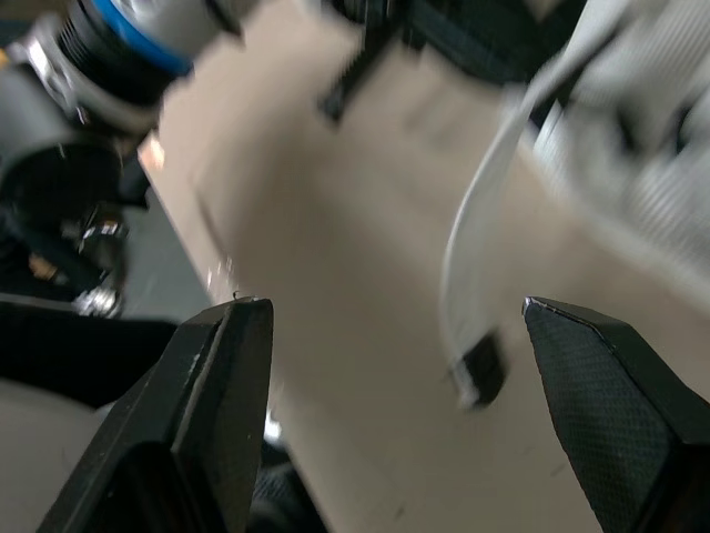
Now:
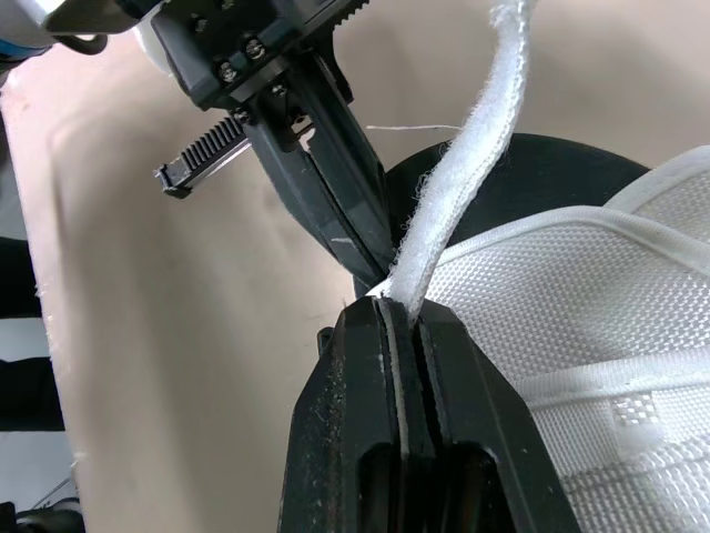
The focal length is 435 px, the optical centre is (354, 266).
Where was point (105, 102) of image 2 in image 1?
[233, 134]
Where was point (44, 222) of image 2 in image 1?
[199, 239]
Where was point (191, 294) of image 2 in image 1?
[349, 238]
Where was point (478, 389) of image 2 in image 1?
on the gripper
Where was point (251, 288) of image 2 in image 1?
[407, 211]
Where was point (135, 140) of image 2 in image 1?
[265, 149]
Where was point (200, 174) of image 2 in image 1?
[347, 110]
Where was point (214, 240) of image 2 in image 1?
[360, 189]
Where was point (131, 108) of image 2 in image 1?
[256, 129]
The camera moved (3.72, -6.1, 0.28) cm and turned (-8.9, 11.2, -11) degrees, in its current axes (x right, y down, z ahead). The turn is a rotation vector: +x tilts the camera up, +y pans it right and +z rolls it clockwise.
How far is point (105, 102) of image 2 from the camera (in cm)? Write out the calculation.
In image 1: (233, 134)
Lens distortion: small
Without the rotation = (233, 134) rotated by (8.9, -11.2, 11) degrees = (162, 9)
Disparity in y = 9 - 102 = -93 px
Pixels from centre = 9 - 266 = -257 px
Depth = (focal length × move down - pixels from centre × move ahead) / disparity = (435 × (-6.1) - (-257) × 0.28) / (-93) = (-2653.5 - (-71.96)) / (-93) = -2581.54 / (-93) = 27.8 cm
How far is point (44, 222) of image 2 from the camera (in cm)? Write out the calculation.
In image 1: (199, 239)
Lens distortion: small
Without the rotation = (199, 239) rotated by (8.9, -11.2, 11) degrees = (105, 122)
Disparity in y = 122 - 222 = -100 px
Pixels from centre = 122 - 266 = -144 px
Depth = (focal length × move down - pixels from centre × move ahead) / disparity = (435 × (-6.1) - (-144) × 0.28) / (-100) = (-2653.5 - (-40.32)) / (-100) = -2613.18 / (-100) = 26.1 cm
